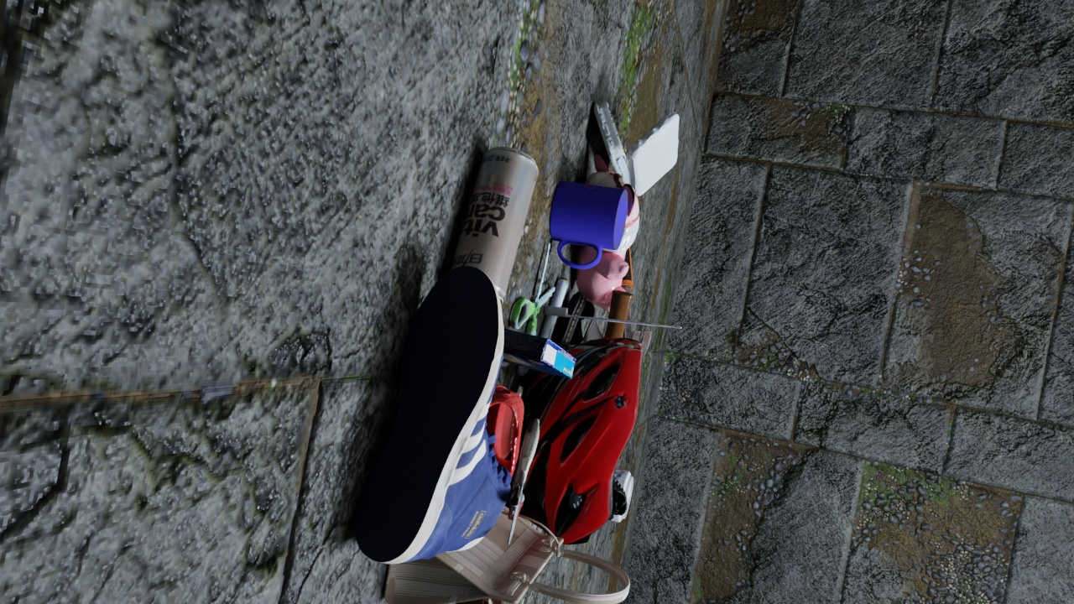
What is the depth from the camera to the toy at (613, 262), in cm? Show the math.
Opposite edges: (616, 173), (600, 309)
Real span across the view ~ 19.8 cm
Apparent span = sqrt((616 - 600)**2 + (309 - 173)**2) = 137 px
Focal length ~ 770 px
Depth = focal length * real span / apparent span = 770 * 19.8 / 137 = 111.3 cm
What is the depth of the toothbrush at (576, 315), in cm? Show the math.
Opposite edges: (541, 308), (679, 328)
Real span across the view ~ 18.3 cm
Apparent span = sqrt((679 - 541)**2 + (328 - 308)**2) = 139 px
Depth = focal length * real span / apparent span = 770 * 18.3 / 139 = 101.4 cm
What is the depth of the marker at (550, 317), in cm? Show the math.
Opposite edges: (559, 279), (565, 377)
Real span across the view ~ 13.2 cm
Apparent span = sqrt((565 - 559)**2 + (377 - 279)**2) = 98 px
Depth = focal length * real span / apparent span = 770 * 13.2 / 98 = 103.7 cm
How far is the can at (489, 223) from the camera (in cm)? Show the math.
Opposite edges: (534, 159), (497, 293)
Real span across the view ~ 12.5 cm
Apparent span = sqrt((534 - 497)**2 + (293 - 159)**2) = 139 px
Depth = focal length * real span / apparent span = 770 * 12.5 / 139 = 69.2 cm
